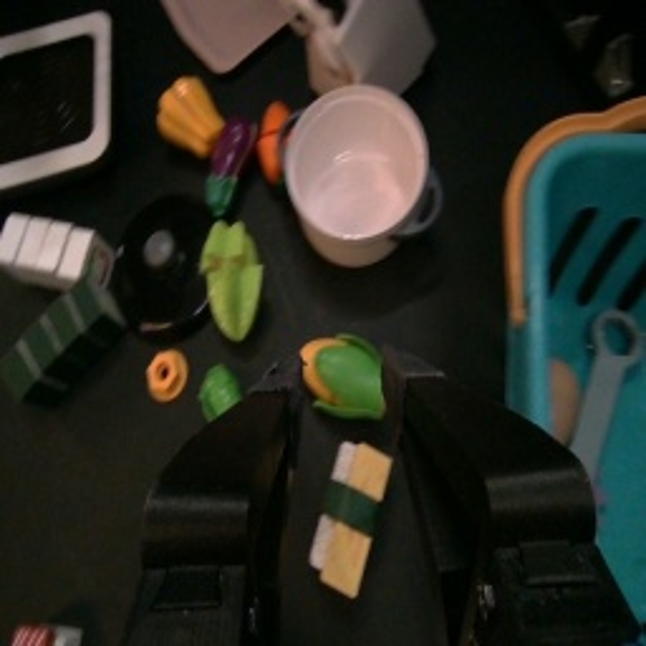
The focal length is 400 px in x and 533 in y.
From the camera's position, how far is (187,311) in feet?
1.123

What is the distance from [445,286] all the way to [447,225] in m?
0.046

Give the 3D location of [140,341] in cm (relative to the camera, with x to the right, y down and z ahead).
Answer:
(-16.7, 1.4, 35.6)

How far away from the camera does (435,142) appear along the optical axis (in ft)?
1.280

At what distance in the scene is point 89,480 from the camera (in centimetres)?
32.5

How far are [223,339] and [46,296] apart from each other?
0.585 feet

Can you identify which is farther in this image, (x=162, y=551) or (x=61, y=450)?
(x=61, y=450)

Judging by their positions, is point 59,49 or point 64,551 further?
point 59,49

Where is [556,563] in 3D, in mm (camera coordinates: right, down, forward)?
(40, 32, 68)

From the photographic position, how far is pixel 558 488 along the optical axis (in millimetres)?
71

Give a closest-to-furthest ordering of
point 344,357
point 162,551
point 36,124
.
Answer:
point 162,551 < point 344,357 < point 36,124

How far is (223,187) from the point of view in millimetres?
363

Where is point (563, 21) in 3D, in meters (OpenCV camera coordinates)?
(0.231, -0.217, 0.379)

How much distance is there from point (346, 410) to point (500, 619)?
0.796ft

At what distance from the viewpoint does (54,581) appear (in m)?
0.305

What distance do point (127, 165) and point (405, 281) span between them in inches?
11.68

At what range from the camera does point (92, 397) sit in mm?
346

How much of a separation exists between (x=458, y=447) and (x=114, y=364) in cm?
34.6

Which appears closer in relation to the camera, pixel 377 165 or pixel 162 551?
pixel 162 551

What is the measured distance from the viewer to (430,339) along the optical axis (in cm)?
33.8

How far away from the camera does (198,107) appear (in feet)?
1.242

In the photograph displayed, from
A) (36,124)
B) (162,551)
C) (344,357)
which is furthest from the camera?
(36,124)

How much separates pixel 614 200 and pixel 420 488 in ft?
0.759
